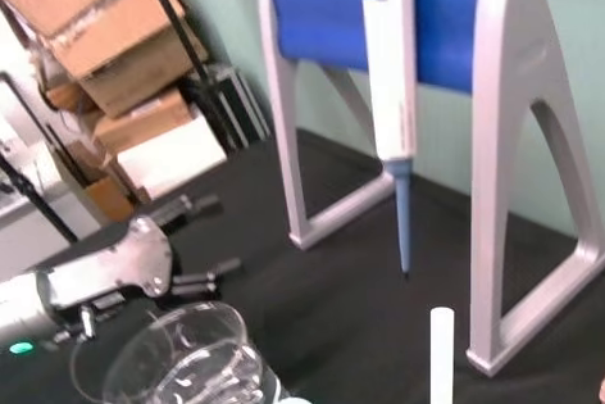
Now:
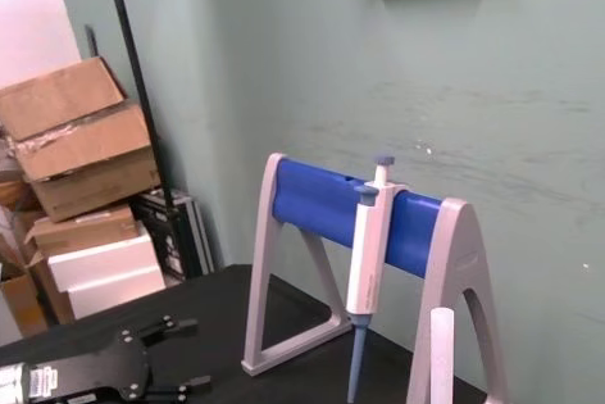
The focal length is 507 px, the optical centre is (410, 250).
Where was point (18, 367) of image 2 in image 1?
[32, 274]
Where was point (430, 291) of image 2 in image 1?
[481, 113]
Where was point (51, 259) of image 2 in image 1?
[120, 156]
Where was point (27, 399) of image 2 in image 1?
[49, 306]
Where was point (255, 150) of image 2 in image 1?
out of view
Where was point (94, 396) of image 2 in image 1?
[120, 296]
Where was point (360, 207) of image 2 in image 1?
[367, 3]
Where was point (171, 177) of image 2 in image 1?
[212, 50]
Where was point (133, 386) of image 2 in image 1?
[157, 281]
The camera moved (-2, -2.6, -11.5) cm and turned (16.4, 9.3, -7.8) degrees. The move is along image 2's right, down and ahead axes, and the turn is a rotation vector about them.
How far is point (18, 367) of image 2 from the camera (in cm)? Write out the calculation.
Same point in image 1: (32, 274)
Lens distortion: small
Without the rotation = (32, 274) rotated by (-16.4, -9.3, 7.8) degrees = (-148, 371)
Shift in x = -148 - 18 = -166 px
Pixels from centre = -148 - 410 = -558 px
Depth = (focal length * move right - pixels from centre * move ahead) / shift = (507 * (-2) - (-558) * (-11.5)) / (-166) = (-1014 - 6417) / (-166) = -7431 / (-166) = 44.8 cm
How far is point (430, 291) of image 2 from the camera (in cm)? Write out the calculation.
Same point in image 1: (481, 113)
Lens distortion: small
Without the rotation = (481, 113) rotated by (-16.4, -9.3, 7.8) degrees = (404, 267)
Shift in x = 404 - 430 = -26 px
Pixels from centre = 404 - 410 = -6 px
Depth = (focal length * move right - pixels from centre * move ahead) / shift = (507 * (-2) - (-6) * (-11.5)) / (-26) = (-1014 - 69) / (-26) = -1083 / (-26) = 41.7 cm
